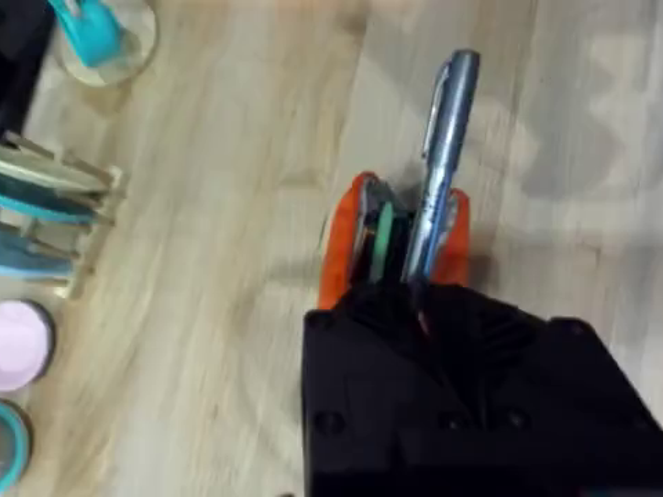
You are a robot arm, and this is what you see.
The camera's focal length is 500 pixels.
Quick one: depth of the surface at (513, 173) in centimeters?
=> 41.4
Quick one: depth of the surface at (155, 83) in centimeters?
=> 46.6
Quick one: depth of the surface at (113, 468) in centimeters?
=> 41.1
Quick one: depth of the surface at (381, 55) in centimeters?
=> 44.4
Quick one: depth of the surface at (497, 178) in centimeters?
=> 41.5
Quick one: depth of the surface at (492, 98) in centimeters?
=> 42.6
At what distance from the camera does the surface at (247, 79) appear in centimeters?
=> 45.5
